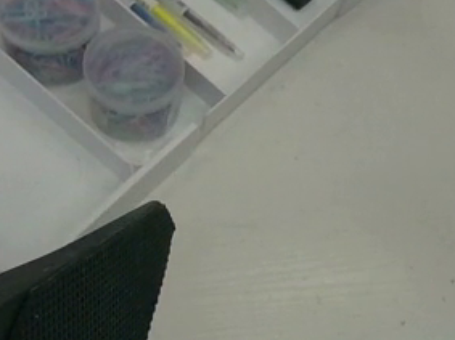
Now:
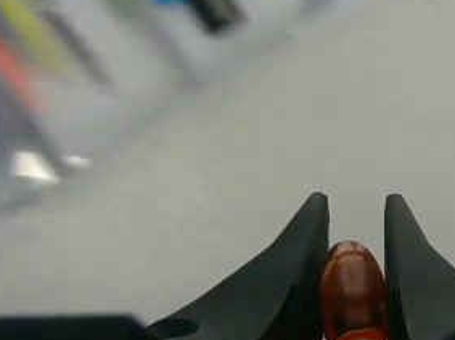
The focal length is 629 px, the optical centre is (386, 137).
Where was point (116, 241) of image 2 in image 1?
[268, 155]
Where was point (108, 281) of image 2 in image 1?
[269, 183]
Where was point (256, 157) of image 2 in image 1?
[353, 85]
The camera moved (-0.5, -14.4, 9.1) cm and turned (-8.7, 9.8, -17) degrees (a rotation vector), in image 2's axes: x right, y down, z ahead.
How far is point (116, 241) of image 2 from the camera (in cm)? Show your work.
In image 1: (268, 155)
Lens distortion: small
Without the rotation = (268, 155) rotated by (8.7, -9.8, 17) degrees = (166, 5)
Parallax in y = 5 - 241 = -236 px
Pixels from centre = 5 - 137 = -132 px
Depth = (focal length * move down - pixels from centre * move ahead) / parallax = (629 * (-14.4) - (-132) * 9.1) / (-236) = (-9057.6 - (-1201.2)) / (-236) = -7856.4 / (-236) = 33.3 cm
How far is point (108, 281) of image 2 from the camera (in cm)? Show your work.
In image 1: (269, 183)
Lens distortion: small
Without the rotation = (269, 183) rotated by (8.7, -9.8, 17) degrees = (159, 34)
Parallax in y = 34 - 281 = -247 px
Pixels from centre = 34 - 137 = -103 px
Depth = (focal length * move down - pixels from centre * move ahead) / parallax = (629 * (-14.4) - (-103) * 9.1) / (-247) = (-9057.6 - (-937.3)) / (-247) = -8120.3 / (-247) = 32.9 cm
